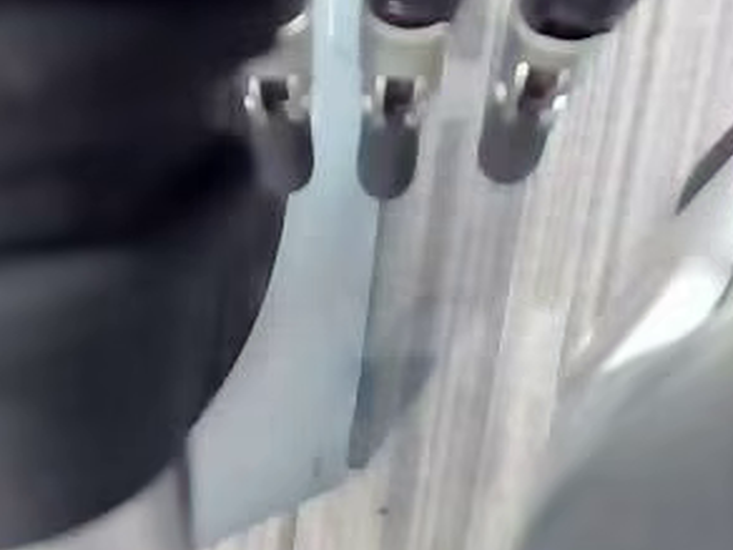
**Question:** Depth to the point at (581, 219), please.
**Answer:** It's roughly 62.6 centimeters from the lens.

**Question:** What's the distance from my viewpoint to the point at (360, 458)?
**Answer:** Its depth is about 76.4 centimeters.

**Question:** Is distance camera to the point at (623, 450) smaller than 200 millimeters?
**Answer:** yes

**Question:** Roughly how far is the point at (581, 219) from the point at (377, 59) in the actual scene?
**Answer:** Roughly 51.9 centimeters in a straight line.

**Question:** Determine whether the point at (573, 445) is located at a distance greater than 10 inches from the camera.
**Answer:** no

